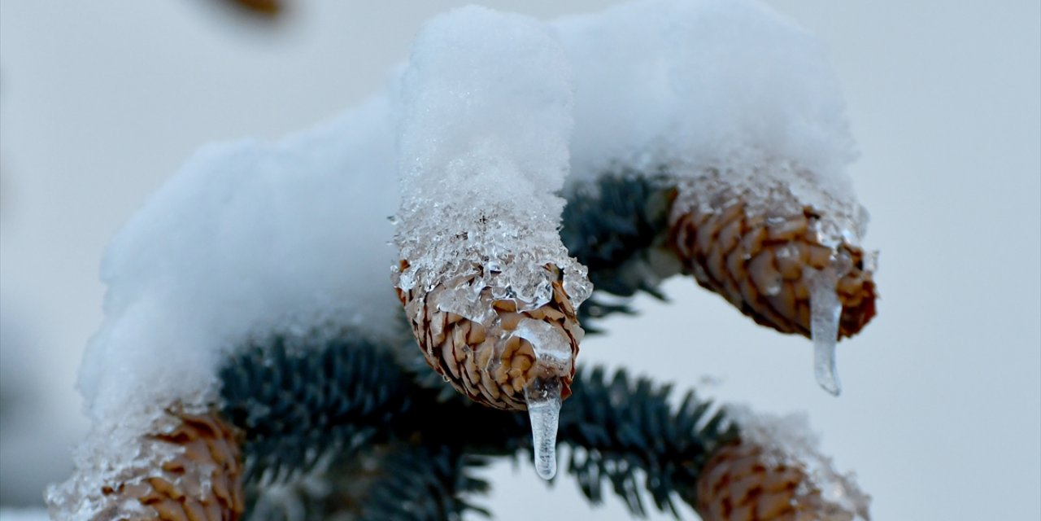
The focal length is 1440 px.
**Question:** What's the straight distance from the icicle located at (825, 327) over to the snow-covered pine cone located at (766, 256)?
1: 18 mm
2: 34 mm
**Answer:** 1: 18 mm

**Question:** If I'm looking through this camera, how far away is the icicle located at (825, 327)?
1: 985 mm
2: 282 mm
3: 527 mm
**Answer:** 2: 282 mm

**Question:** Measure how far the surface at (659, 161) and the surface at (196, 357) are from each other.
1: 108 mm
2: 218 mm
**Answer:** 1: 108 mm

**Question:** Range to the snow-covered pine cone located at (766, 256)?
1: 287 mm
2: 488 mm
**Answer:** 1: 287 mm

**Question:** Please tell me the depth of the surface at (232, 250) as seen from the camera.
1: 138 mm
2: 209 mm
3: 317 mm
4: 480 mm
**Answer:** 3: 317 mm

